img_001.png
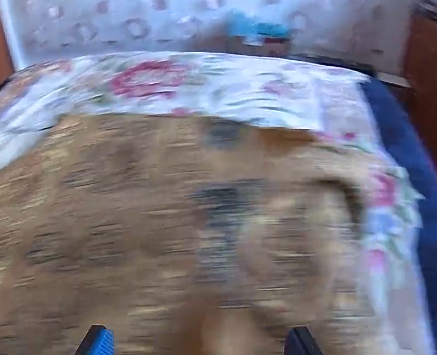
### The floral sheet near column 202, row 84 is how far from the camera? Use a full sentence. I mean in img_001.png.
From the lens, the floral sheet near column 202, row 84 is about 102 centimeters away.

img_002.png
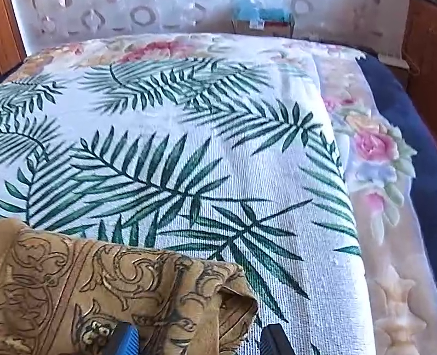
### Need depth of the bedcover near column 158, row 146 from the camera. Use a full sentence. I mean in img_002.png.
Measured from the camera, the bedcover near column 158, row 146 is 22 centimeters away.

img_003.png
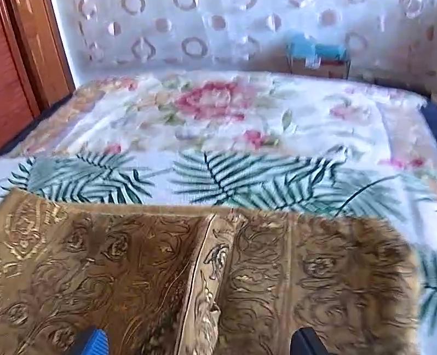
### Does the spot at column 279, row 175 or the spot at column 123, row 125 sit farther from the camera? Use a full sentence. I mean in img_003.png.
Between the spot at column 279, row 175 and the spot at column 123, row 125, the more distant from the lens is the spot at column 123, row 125.

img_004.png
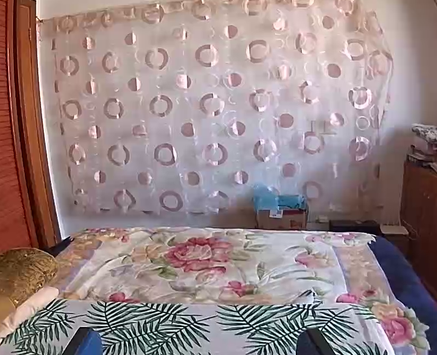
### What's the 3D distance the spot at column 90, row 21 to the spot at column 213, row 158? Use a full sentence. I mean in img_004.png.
A straight line from the spot at column 90, row 21 to the spot at column 213, row 158 would be 129 centimeters long.

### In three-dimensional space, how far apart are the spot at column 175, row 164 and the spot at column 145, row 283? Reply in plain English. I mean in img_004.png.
Straight-line distance, the spot at column 175, row 164 to the spot at column 145, row 283: 123 centimeters.

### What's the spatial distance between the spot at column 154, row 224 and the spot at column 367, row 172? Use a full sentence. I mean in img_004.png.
The Euclidean distance from the spot at column 154, row 224 to the spot at column 367, row 172 measures 149 centimeters.

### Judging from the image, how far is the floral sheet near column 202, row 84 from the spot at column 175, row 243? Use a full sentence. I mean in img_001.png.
The segment joining the floral sheet near column 202, row 84 and the spot at column 175, row 243 has a length of 89 centimeters.

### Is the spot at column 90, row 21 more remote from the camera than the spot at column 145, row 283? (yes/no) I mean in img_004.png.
Yes.

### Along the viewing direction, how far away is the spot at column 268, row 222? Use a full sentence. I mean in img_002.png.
From the lens, the spot at column 268, row 222 is about 17 centimeters away.

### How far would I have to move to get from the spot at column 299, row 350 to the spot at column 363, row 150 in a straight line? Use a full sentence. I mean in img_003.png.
The direct distance between the spot at column 299, row 350 and the spot at column 363, row 150 works out to 78 centimeters.

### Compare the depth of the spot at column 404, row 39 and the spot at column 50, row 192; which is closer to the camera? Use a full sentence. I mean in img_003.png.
In the depth comparison of the spot at column 404, row 39 and the spot at column 50, row 192, the closer one is the spot at column 50, row 192.

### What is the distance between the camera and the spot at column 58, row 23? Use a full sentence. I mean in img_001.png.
From where the picture was taken, the spot at column 58, row 23 is about 175 centimeters away.

